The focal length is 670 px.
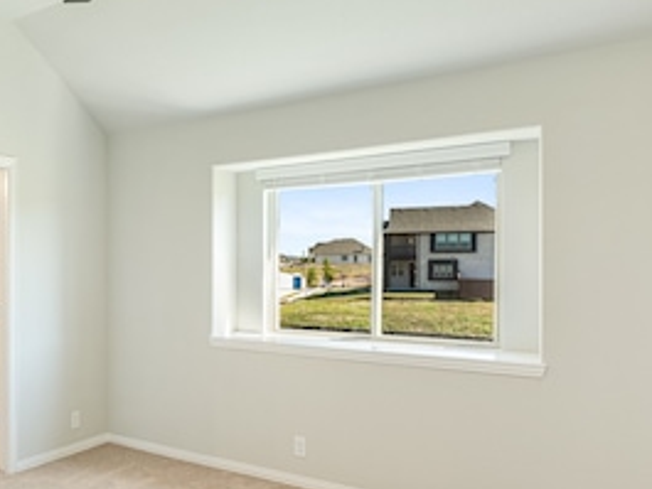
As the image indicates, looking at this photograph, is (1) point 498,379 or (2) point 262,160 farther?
(2) point 262,160

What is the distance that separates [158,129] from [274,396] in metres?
2.15

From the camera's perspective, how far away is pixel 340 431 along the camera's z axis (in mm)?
4316

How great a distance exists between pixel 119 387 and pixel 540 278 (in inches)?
120

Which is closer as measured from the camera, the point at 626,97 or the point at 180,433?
the point at 626,97

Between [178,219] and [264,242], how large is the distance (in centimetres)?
66

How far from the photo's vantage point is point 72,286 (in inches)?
189

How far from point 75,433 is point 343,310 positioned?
2.20 metres

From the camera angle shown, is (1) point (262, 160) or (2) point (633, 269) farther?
(1) point (262, 160)

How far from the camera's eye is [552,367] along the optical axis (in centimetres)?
381

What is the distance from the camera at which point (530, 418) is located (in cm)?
386

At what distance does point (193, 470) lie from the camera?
4584 millimetres

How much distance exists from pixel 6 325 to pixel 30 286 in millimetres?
345

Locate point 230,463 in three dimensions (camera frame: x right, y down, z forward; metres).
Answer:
(-0.69, 1.54, 4.66)

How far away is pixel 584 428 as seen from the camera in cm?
375

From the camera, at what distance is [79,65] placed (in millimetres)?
4437

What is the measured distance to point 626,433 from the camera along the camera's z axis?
367 cm

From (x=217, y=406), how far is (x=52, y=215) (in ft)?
6.02

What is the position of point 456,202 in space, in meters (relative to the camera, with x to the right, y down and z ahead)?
(0.73, -0.25, 4.53)

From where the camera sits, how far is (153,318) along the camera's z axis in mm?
4963

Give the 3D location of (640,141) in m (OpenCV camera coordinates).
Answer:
(1.40, -0.48, 3.69)
